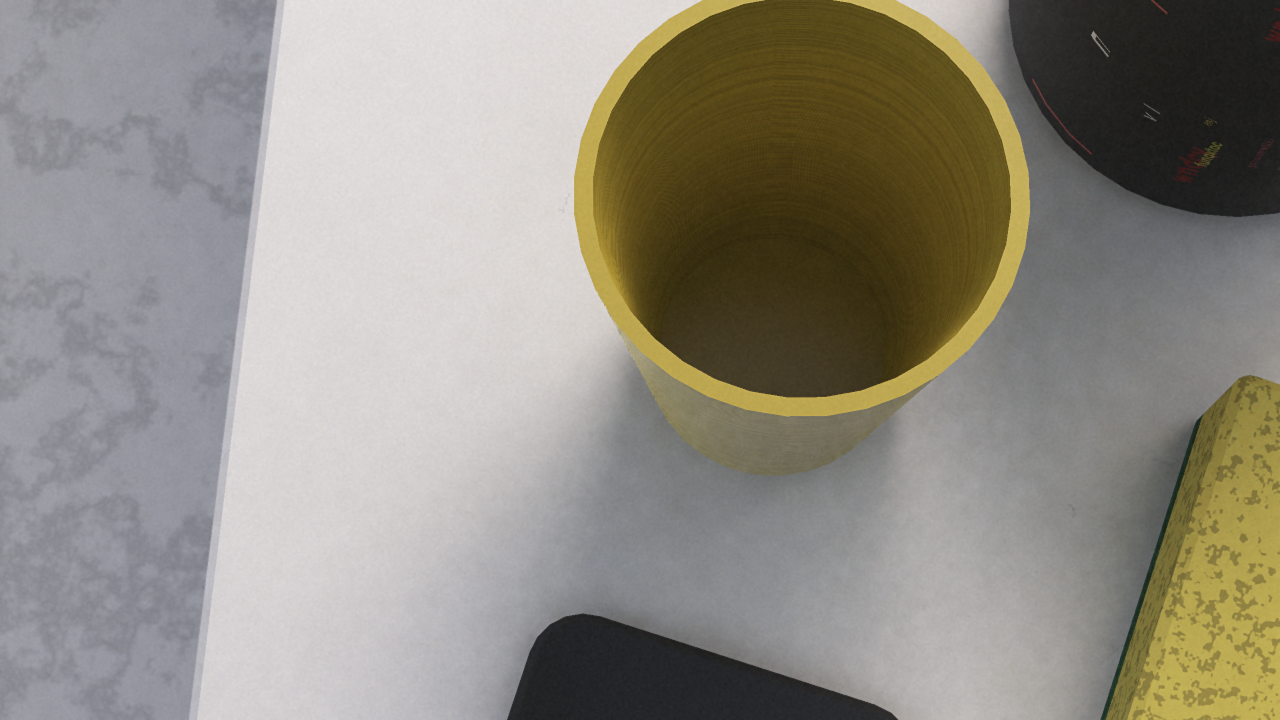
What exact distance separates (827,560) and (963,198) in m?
0.095

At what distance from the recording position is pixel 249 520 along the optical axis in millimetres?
493

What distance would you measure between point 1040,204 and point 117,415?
33.23 inches

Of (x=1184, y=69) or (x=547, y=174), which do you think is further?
(x=547, y=174)

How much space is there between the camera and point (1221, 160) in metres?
0.468

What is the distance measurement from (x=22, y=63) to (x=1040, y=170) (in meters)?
0.914

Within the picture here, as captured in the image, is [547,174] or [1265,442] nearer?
[1265,442]

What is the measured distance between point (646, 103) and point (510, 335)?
0.323ft

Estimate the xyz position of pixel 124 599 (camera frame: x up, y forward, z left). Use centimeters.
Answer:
(-12.0, 125.1, 25.8)

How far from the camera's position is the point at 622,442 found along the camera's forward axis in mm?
496

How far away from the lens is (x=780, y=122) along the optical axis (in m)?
0.449

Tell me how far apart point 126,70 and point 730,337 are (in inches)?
34.72

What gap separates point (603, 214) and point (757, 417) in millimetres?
43

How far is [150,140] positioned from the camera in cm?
130.7

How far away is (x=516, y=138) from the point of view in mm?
511

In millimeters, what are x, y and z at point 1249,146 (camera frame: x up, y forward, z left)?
(39, 457, -112)

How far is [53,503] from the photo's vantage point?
4.144 feet

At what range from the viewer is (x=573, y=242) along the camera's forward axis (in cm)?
50.5

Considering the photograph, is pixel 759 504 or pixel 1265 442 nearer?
pixel 1265 442

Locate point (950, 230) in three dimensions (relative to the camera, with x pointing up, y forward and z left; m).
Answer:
(0.023, 0.436, -0.054)

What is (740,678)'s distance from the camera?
47.6 centimetres
